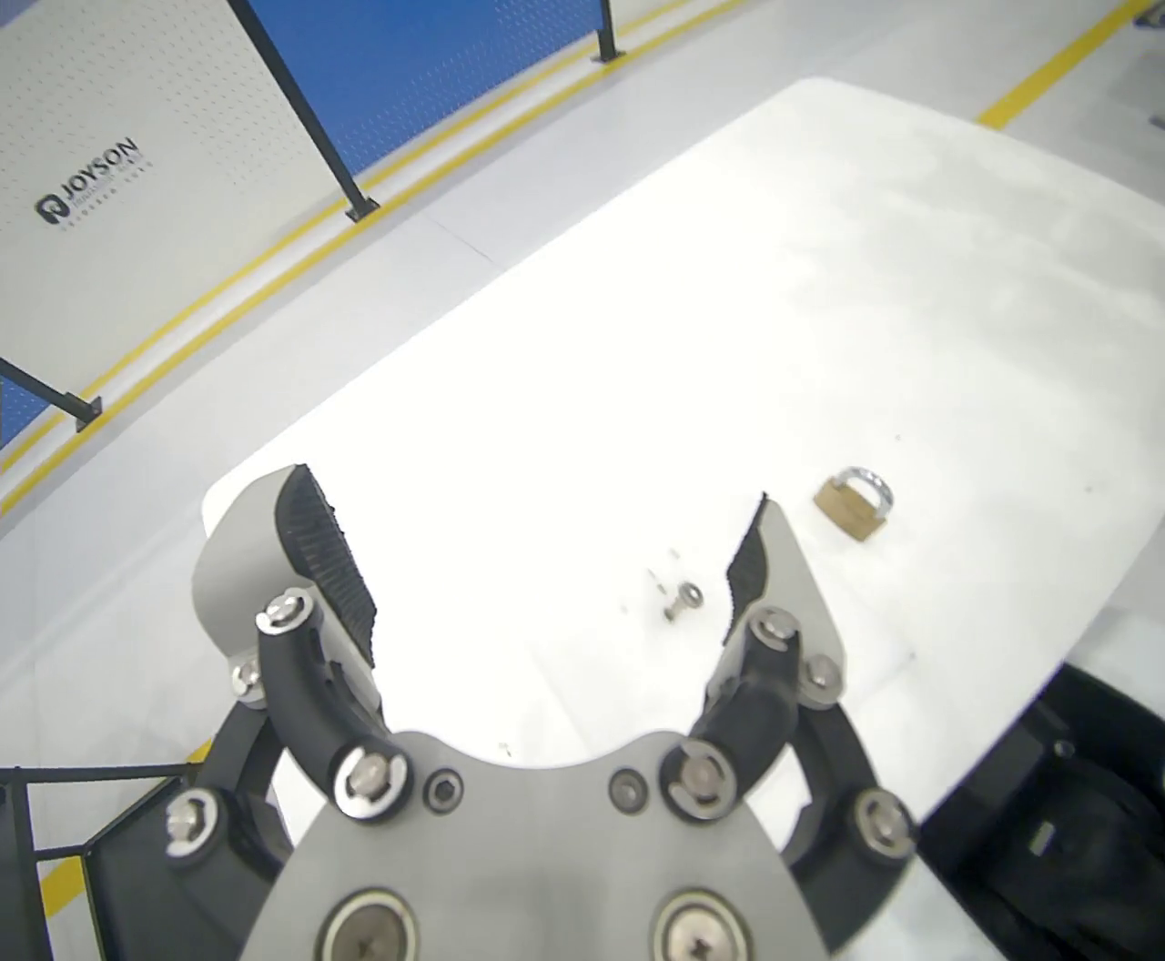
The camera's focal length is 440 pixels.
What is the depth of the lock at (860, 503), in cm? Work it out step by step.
Real size ~ 4.3 cm
Edges: (833, 476), (881, 524)
Size in the image = sqrt((881 - 833)**2 + (524 - 476)**2) = 68 px
Depth = focal length * real size / size in the image = 440 * 4.3 / 68 = 27.8 cm
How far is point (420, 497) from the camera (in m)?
0.408
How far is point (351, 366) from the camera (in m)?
1.437
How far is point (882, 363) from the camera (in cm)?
36.3
